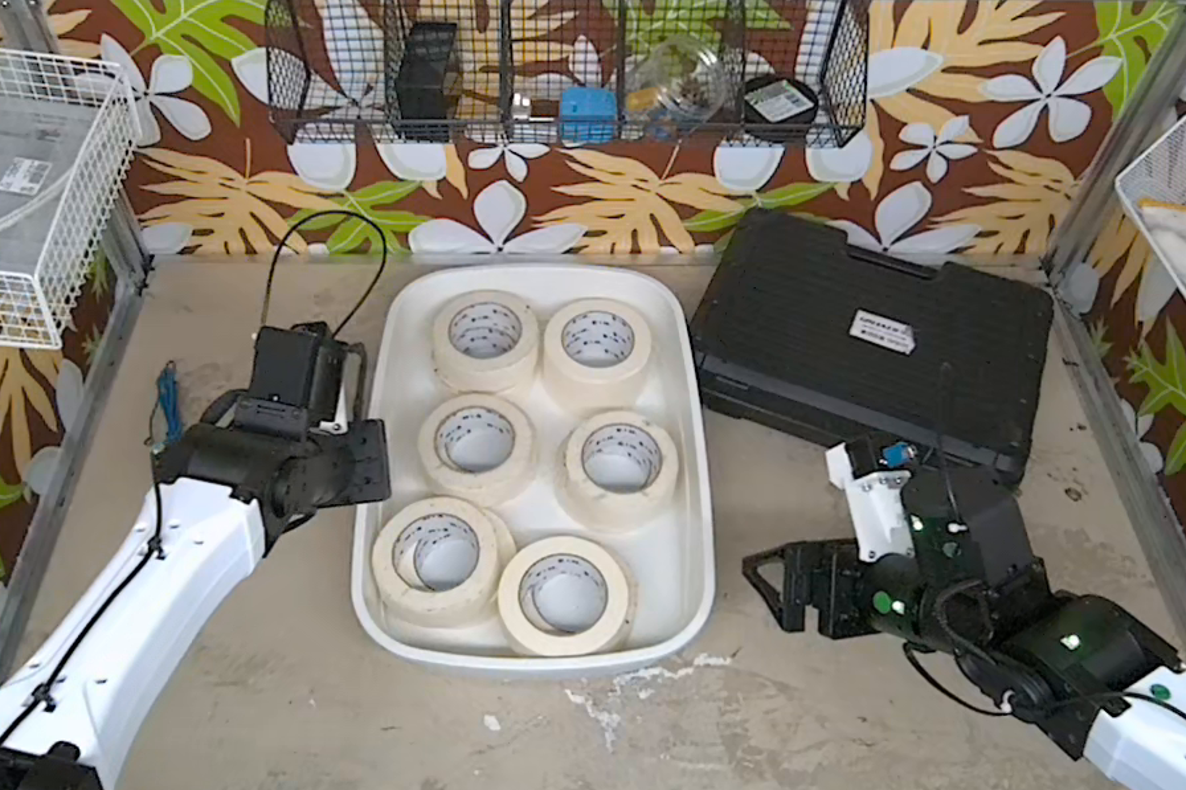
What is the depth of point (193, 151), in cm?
114.8
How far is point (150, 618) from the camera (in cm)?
49.0
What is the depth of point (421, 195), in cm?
120.0
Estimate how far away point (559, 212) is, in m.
1.233
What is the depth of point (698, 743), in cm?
86.0
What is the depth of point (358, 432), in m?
0.766
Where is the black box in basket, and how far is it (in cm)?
(426, 56), 101.8 cm
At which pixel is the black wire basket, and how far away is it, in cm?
(410, 54), 101.5 cm
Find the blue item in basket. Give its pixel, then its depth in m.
(589, 114), 0.969 m
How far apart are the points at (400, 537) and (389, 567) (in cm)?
3.3
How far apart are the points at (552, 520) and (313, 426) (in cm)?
38.0
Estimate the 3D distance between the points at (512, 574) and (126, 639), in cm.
44.1
